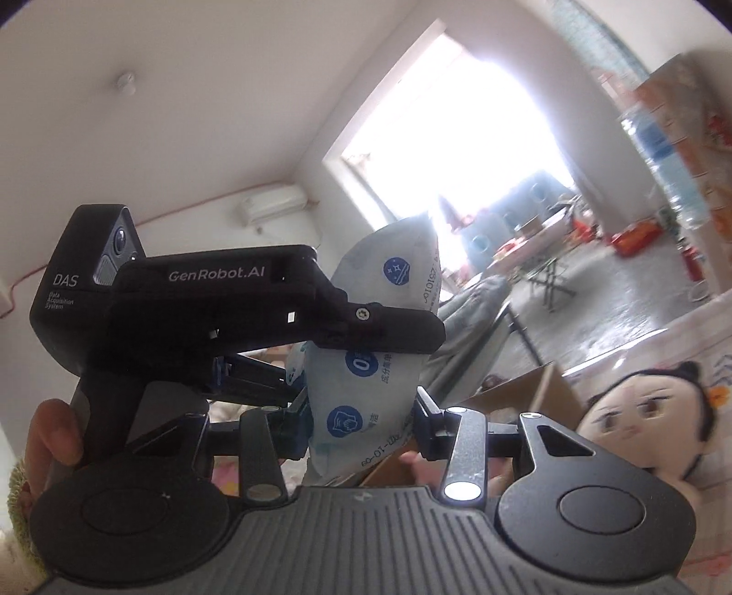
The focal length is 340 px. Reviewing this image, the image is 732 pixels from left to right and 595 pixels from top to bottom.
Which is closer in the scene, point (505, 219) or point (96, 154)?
point (96, 154)

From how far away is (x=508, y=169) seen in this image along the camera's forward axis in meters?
3.484

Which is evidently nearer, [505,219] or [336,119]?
[336,119]

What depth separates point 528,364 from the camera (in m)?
1.695

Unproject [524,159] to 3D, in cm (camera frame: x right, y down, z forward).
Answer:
(183.1, -175.8, 336.3)

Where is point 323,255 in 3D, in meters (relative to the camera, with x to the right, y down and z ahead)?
(-0.463, -0.629, 3.713)

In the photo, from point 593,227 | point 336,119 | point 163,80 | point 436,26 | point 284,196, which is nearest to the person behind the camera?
point 163,80

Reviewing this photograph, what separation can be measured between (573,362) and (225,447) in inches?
64.55

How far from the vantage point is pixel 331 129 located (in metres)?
3.272

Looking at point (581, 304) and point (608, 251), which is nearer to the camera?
point (581, 304)

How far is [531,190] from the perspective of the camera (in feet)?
11.419

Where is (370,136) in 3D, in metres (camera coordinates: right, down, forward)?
(0.062, -2.186, 3.865)

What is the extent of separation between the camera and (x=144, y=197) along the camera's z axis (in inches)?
99.25

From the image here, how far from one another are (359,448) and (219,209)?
3.645 metres

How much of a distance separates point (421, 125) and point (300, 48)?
1910 mm

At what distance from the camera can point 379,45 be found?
2.499m

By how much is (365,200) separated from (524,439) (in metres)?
3.765

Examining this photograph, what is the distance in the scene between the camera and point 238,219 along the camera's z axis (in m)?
3.301

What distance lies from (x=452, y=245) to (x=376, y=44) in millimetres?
2552

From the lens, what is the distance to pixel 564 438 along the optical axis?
0.073m

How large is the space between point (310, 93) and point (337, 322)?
132.73 inches

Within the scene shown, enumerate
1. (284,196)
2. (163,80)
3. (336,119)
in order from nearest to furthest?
1. (163,80)
2. (336,119)
3. (284,196)

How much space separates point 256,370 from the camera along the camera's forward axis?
203mm
